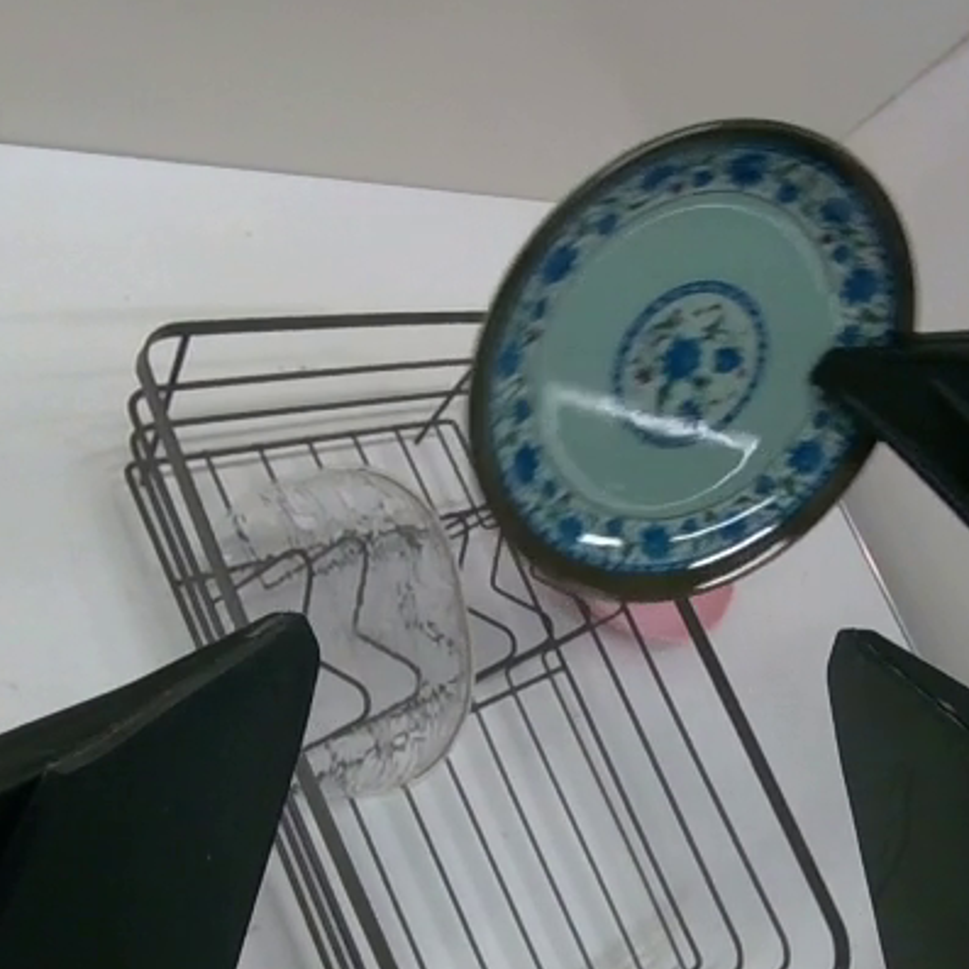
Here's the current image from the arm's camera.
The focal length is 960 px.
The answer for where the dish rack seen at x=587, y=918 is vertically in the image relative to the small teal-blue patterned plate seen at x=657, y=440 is down.
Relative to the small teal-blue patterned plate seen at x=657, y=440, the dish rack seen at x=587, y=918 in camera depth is farther.
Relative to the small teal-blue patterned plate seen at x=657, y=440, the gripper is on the left.
